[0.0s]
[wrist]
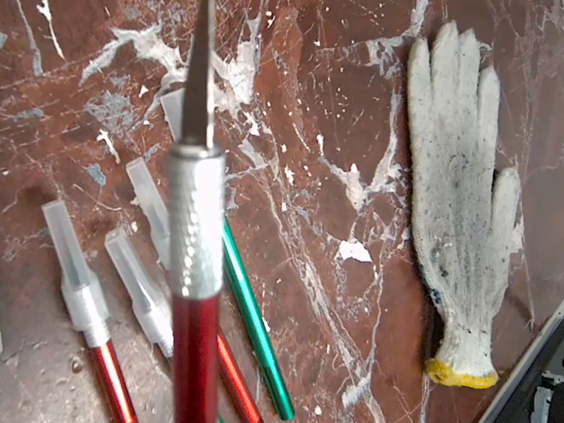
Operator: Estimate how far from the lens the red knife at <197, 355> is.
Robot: Approximately 0.074m.
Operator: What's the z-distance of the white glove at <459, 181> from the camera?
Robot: Approximately 0.344m.
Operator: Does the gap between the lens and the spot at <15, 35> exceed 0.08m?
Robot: Yes.
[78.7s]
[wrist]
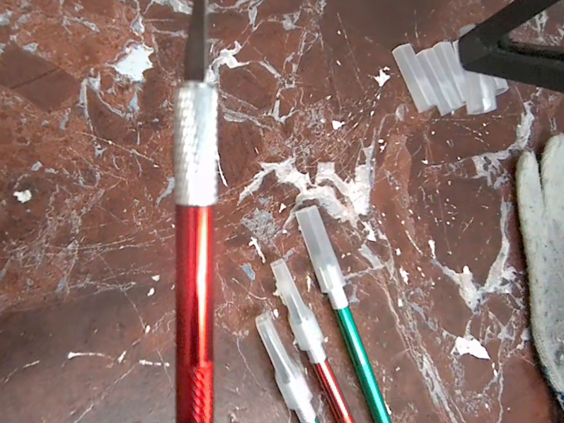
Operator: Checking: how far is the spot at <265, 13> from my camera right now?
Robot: Approximately 0.261m.
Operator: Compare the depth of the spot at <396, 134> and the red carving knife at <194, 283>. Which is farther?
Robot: The spot at <396, 134>.
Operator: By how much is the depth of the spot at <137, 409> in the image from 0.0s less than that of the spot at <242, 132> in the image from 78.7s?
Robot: 0.070m.
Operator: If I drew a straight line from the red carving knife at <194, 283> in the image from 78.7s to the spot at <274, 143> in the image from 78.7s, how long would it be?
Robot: Approximately 0.173m.
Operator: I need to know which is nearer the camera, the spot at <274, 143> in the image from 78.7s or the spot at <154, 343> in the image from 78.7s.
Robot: The spot at <154, 343> in the image from 78.7s.
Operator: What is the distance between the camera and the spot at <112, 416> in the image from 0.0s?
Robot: Approximately 0.163m.
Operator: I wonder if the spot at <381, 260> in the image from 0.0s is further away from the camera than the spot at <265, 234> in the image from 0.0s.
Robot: Yes.
